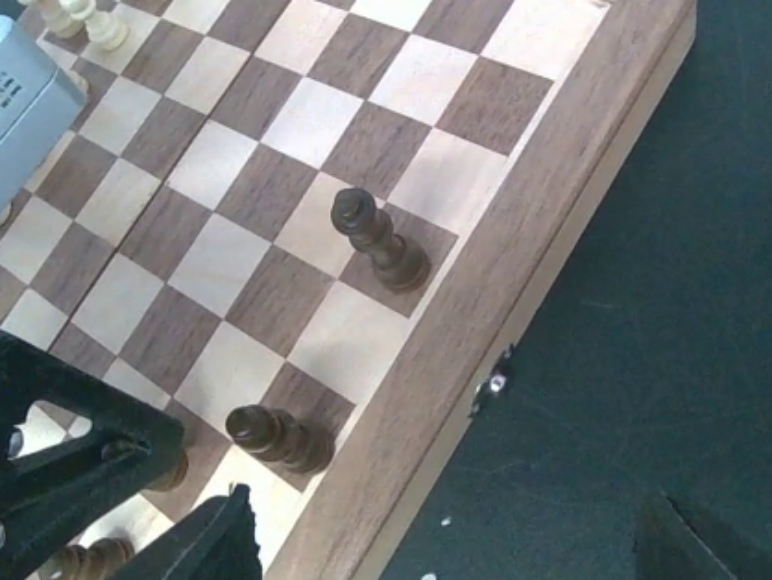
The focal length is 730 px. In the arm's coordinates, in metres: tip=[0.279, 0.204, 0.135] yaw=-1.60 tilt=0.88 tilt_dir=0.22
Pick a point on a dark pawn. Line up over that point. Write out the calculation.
Dark pawn: at (401, 263)
Where the gripper would land: (571, 561)
Error right in the image ≈ -0.039 m
Error up in the image ≈ 0.082 m
Image right, in the arm's axes = (cos(yaw), sin(yaw)) = (cos(-1.60), sin(-1.60)) = (-0.029, -1.000)
Image up, in the arm's axes = (-sin(yaw), cos(yaw)) = (1.000, -0.029)
Move = error right × image right + error up × image up = -0.039 × (-0.029, -1.000) + 0.082 × (1.000, -0.029) = (0.083, 0.037) m
New position = tip + move = (0.279, 0.204) + (0.083, 0.037) = (0.362, 0.241) m
Distance to move = √(0.083² + 0.037²) = 0.091 m
Lined up to begin with (within 0.02 m)? 0.091 ≥ 0.02, so no
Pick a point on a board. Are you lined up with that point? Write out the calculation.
Board: at (462, 71)
Where the gripper would land: (571, 561)
Error right in the image ≈ -0.023 m
Error up in the image ≈ 0.157 m
Image right, in the arm's axes = (cos(yaw), sin(yaw)) = (cos(-1.60), sin(-1.60)) = (-0.029, -1.000)
Image up, in the arm's axes = (-sin(yaw), cos(yaw)) = (1.000, -0.029)
Move = error right × image right + error up × image up = -0.023 × (-0.029, -1.000) + 0.157 × (1.000, -0.029) = (0.158, 0.018) m
New position = tip + move = (0.279, 0.204) + (0.158, 0.018) = (0.437, 0.222) m
Distance to move = √(0.158² + 0.018²) = 0.159 m
Lined up (within 0.02 m)? 0.159 ≥ 0.02, so no
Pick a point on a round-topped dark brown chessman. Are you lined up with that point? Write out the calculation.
Round-topped dark brown chessman: at (76, 564)
Where the gripper would land: (571, 561)
Error right in the image ≈ -0.134 m
Error up in the image ≈ -0.003 m
Image right, in the arm's axes = (cos(yaw), sin(yaw)) = (cos(-1.60), sin(-1.60)) = (-0.029, -1.000)
Image up, in the arm's axes = (-sin(yaw), cos(yaw)) = (1.000, -0.029)
Move = error right × image right + error up × image up = -0.134 × (-0.029, -1.000) + (-0.003) × (1.000, -0.029) = (0.001, 0.134) m
New position = tip + move = (0.279, 0.204) + (0.001, 0.134) = (0.280, 0.338) m
Distance to move = √(0.001² + 0.134²) = 0.134 m
Lined up (within 0.02 m)? 0.134 ≥ 0.02, so no
